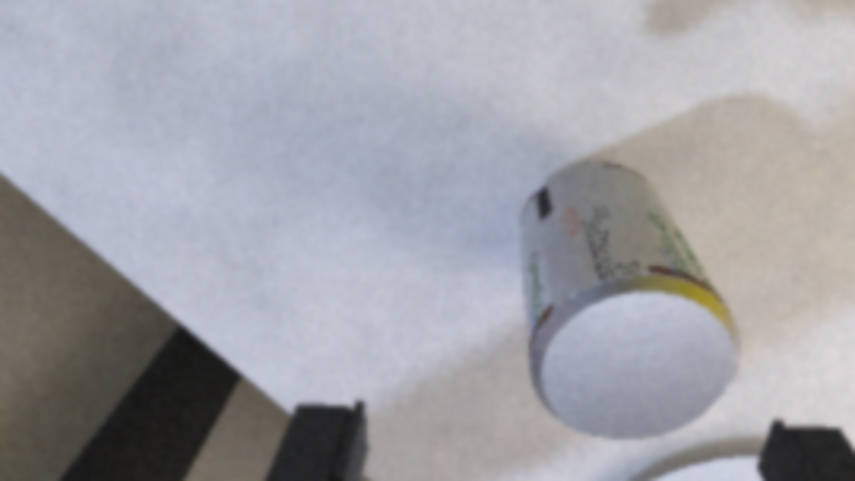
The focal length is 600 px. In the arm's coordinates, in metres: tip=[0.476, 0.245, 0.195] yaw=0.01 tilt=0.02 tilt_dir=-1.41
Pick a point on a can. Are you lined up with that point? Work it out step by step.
Can: at (619, 308)
Spot straight below the gripper: (525, 149)
Error right in the picture ≈ 0.027 m
Error up in the picture ≈ -0.014 m
Picture right, in the arm's axes = (cos(yaw), sin(yaw)) = (cos(0.01), sin(0.01)) = (1.000, 0.010)
Picture up, in the arm's axes = (-sin(yaw), cos(yaw)) = (-0.010, 1.000)
Move = error right * picture right + error up * picture up = 0.027 * (1.000, 0.010) + (-0.014) * (-0.010, 1.000) = (0.027, -0.014) m
Goal = tip + move = (0.476, 0.245) + (0.027, -0.014) = (0.503, 0.231) m
Distance to move = sqrt(0.027^2 + (-0.014)^2) = 0.030 m
Lined up (within 0.02 m)? 0.030 >= 0.02, so no
